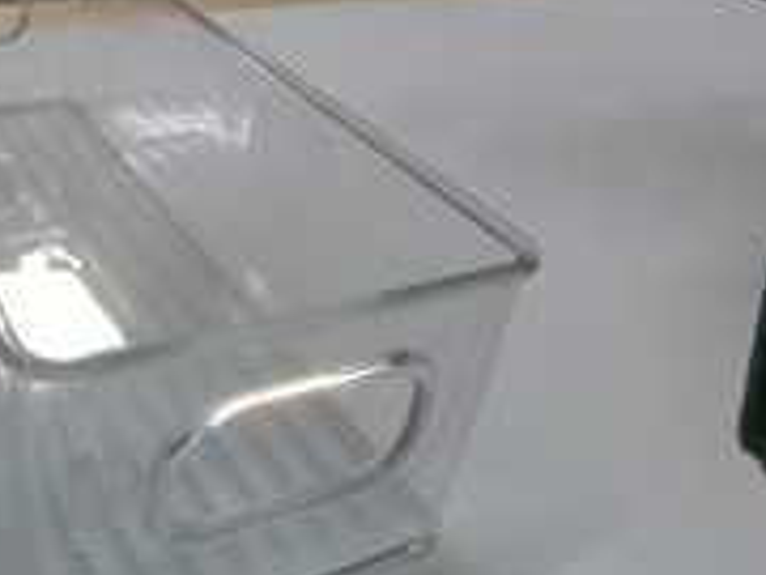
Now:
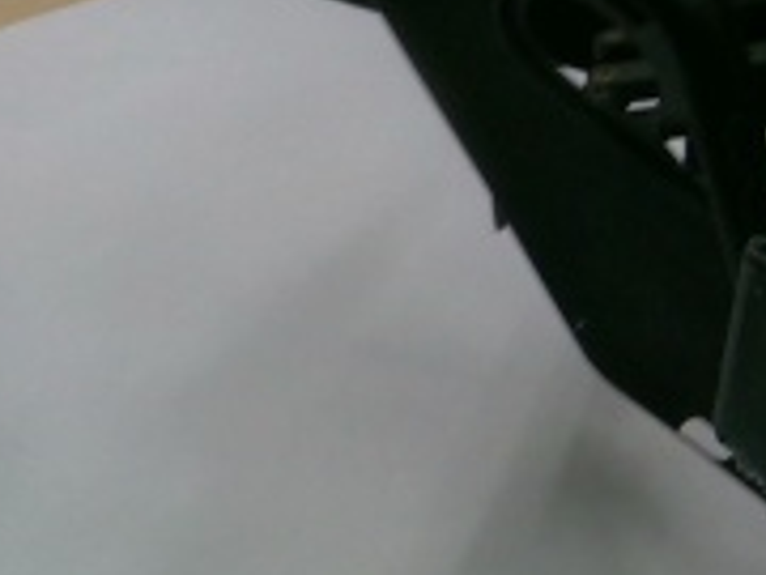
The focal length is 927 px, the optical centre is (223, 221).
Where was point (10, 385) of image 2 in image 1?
[544, 196]
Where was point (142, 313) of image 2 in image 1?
[649, 180]
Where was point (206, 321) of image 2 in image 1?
[706, 198]
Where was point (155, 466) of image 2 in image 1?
[669, 266]
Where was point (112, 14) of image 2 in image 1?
out of view
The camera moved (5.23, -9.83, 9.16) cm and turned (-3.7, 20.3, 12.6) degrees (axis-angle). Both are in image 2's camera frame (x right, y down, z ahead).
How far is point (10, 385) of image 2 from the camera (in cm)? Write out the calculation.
Match in image 1: (544, 196)
Lens distortion: small
Without the rotation = (544, 196) rotated by (3.7, -20.3, -12.6) degrees = (188, 108)
Parallax in y = 108 − 385 = -277 px
Pixels from centre = 108 − 221 = -113 px
Depth = (focal length × move down − pixels from centre × move ahead) / parallax = (927 × (-9.83) − (-113) × 9.16) / (-277) = (-9112.41 − (-1035.08)) / (-277) = -8077.33 / (-277) = 29.2 cm
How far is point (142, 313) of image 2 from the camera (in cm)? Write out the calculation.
Match in image 1: (649, 180)
Lens distortion: small
Without the rotation = (649, 180) rotated by (3.7, -20.3, -12.6) degrees = (275, 75)
Parallax in y = 75 − 313 = -238 px
Pixels from centre = 75 − 221 = -146 px
Depth = (focal length × move down − pixels from centre × move ahead) / parallax = (927 × (-9.83) − (-146) × 9.16) / (-238) = (-9112.41 − (-1337.36)) / (-238) = -7775.05 / (-238) = 32.7 cm
